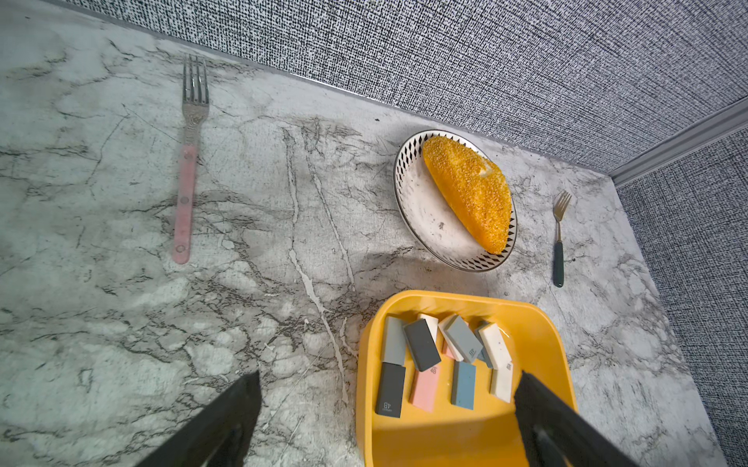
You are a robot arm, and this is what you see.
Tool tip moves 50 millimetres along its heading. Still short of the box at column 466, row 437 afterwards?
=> yes
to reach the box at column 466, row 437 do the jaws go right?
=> yes
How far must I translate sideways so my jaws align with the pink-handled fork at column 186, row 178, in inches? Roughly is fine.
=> 7 to the left
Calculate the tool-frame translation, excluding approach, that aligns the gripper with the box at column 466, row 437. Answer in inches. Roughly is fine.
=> 4 to the right, 9 down
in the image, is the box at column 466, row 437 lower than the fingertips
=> yes
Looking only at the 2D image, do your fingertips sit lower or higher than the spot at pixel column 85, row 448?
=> higher
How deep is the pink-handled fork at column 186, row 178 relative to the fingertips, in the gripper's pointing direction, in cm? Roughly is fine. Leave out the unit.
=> 19
